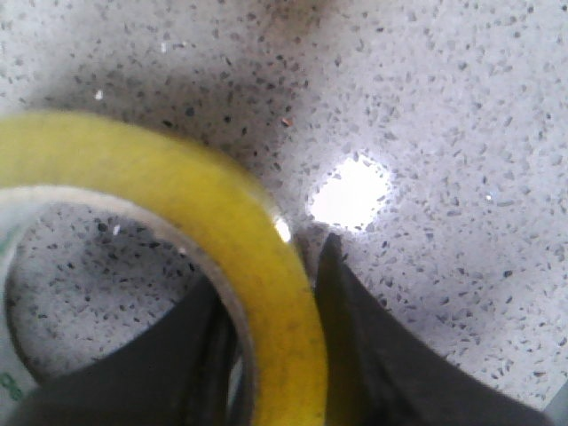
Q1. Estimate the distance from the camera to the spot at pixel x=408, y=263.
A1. 13.6 centimetres

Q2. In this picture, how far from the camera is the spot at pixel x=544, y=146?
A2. 13.4 centimetres

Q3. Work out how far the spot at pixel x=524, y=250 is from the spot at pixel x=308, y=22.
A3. 9.6 centimetres

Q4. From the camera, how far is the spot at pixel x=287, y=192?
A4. 13.4 centimetres

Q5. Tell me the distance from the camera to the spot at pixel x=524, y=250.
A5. 13.6 centimetres

